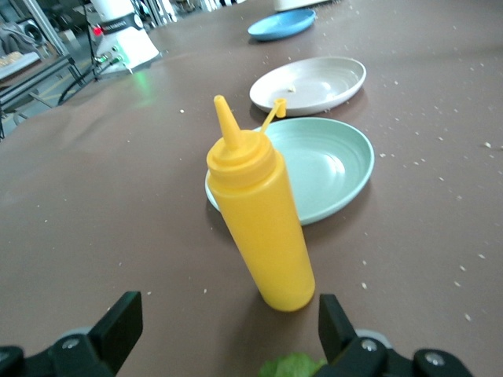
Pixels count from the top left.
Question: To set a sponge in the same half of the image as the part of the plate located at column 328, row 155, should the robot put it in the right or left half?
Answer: right

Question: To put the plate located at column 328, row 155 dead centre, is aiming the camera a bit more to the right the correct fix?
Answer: yes

